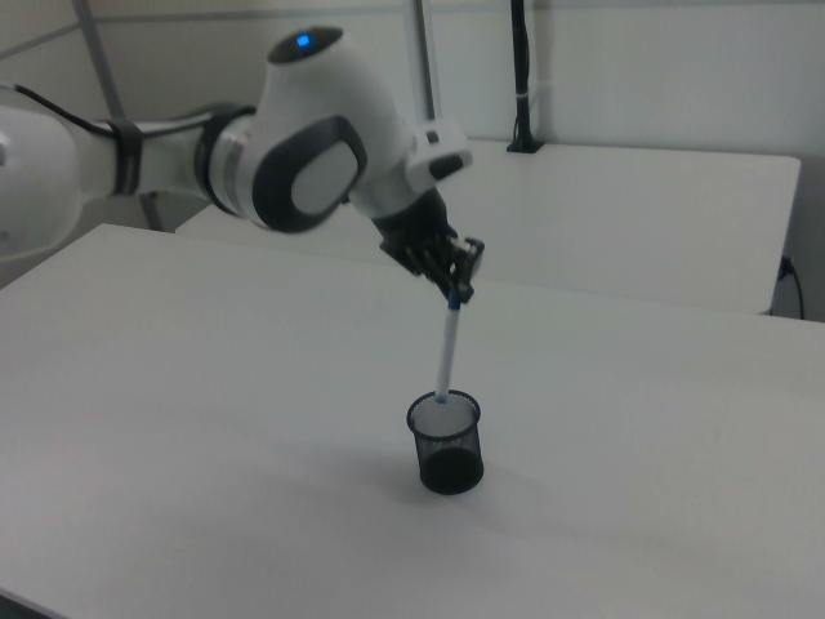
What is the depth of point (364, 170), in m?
0.716
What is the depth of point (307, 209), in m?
0.664
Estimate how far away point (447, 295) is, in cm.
90.3
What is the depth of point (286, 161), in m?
0.641
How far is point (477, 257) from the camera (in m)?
0.817
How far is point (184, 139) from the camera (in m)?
0.708
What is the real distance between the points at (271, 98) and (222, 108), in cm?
9.5
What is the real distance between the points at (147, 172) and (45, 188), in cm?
17.3
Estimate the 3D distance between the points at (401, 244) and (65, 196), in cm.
34.6
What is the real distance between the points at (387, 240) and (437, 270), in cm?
7.3
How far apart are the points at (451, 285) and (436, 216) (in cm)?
10.8
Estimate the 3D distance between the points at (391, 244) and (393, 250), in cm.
6.9
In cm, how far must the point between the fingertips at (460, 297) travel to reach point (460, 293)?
2.4
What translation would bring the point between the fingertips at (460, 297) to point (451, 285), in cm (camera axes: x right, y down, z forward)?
-1.3, -1.2, -4.1
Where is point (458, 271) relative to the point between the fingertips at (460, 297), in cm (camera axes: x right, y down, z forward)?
-0.6, -2.8, -4.7
